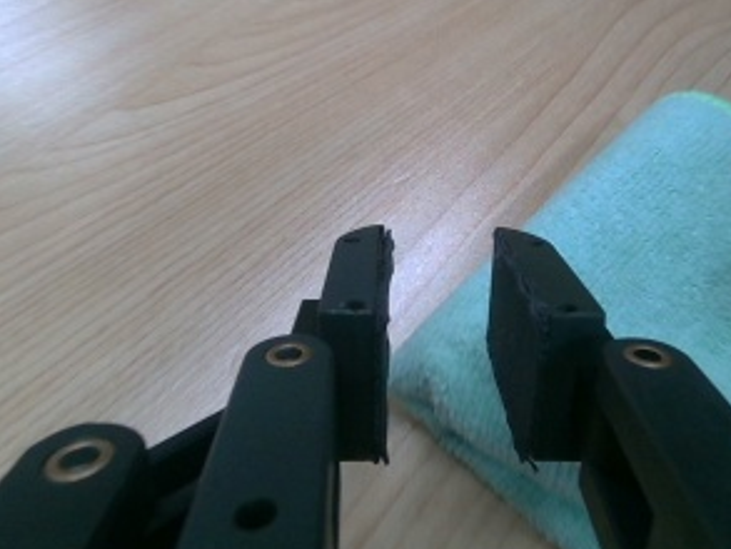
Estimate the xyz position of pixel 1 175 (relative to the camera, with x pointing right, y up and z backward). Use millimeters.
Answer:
(-104, 28, -163)

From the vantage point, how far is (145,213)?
159mm

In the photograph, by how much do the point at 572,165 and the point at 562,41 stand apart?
66 millimetres

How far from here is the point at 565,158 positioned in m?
0.180

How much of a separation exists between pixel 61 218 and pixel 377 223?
0.089 m

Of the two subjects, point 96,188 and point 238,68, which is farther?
point 238,68

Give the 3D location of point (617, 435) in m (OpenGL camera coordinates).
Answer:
(0.031, -0.020, -0.063)

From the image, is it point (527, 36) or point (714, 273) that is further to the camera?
point (527, 36)

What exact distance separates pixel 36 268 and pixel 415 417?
10.7 centimetres

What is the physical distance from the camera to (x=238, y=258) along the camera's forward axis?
15.4cm

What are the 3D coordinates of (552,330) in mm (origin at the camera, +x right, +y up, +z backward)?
(26, -8, -74)

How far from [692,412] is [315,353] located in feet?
0.155

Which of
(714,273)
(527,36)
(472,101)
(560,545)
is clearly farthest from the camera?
(527,36)

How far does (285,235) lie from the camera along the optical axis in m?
0.158

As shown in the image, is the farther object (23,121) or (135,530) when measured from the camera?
(23,121)

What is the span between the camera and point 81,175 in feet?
0.540

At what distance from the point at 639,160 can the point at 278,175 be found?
0.107 metres

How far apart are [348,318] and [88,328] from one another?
9.1cm

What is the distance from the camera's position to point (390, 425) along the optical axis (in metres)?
0.132

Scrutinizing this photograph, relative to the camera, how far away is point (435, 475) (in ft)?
0.417

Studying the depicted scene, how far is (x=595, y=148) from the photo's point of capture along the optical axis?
18.3 cm

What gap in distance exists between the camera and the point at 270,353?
7.6cm

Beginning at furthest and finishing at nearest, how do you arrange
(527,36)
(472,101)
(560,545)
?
(527,36)
(472,101)
(560,545)
